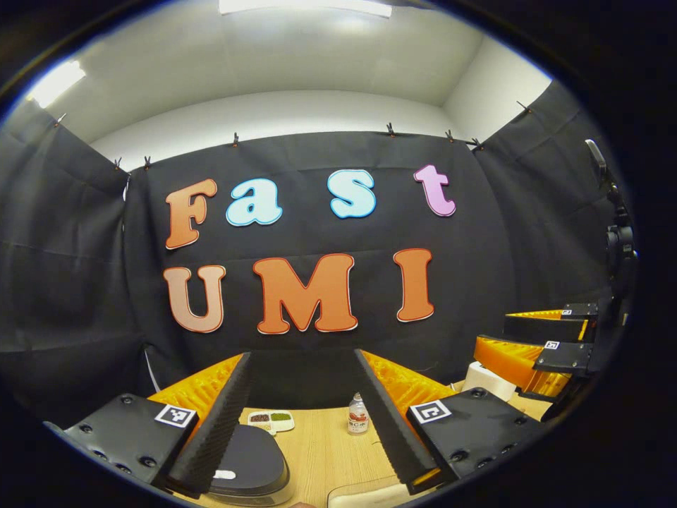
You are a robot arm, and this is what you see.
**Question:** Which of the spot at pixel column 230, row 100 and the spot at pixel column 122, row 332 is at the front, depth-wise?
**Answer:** The spot at pixel column 122, row 332

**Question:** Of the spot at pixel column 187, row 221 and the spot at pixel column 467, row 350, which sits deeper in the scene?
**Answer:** The spot at pixel column 187, row 221

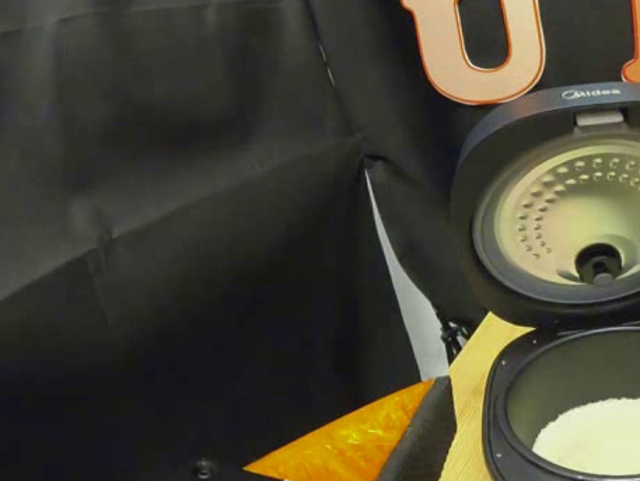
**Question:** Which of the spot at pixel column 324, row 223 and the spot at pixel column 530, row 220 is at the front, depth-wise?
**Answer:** The spot at pixel column 530, row 220

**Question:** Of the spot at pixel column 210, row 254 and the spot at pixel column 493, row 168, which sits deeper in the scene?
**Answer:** The spot at pixel column 210, row 254

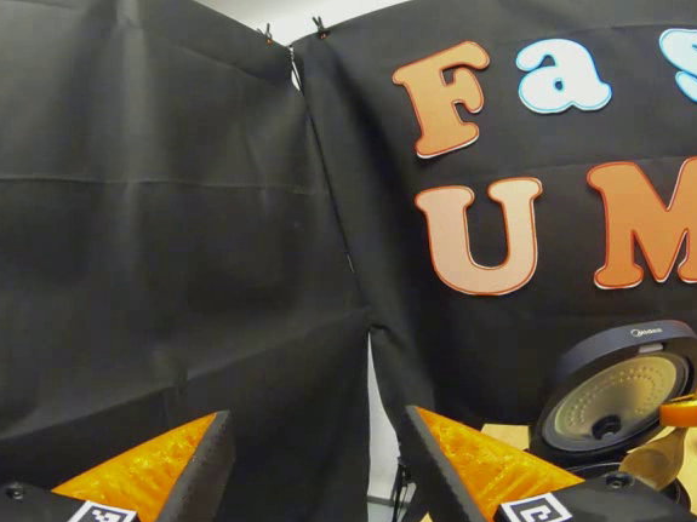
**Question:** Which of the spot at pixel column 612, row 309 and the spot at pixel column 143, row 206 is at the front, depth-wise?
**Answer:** The spot at pixel column 143, row 206

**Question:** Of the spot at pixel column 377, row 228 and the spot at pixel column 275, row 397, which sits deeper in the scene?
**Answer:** The spot at pixel column 377, row 228

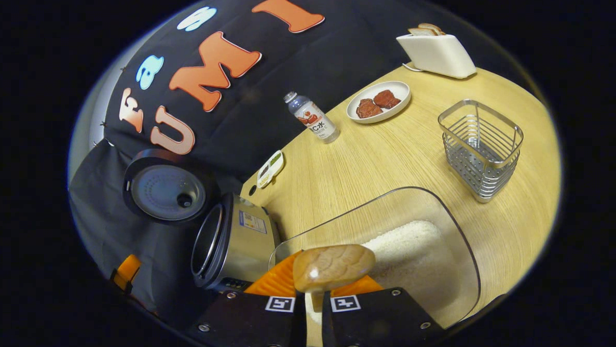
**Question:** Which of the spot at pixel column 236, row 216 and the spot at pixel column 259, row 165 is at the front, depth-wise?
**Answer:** The spot at pixel column 236, row 216

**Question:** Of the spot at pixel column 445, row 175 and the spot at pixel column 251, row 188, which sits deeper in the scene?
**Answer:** The spot at pixel column 251, row 188

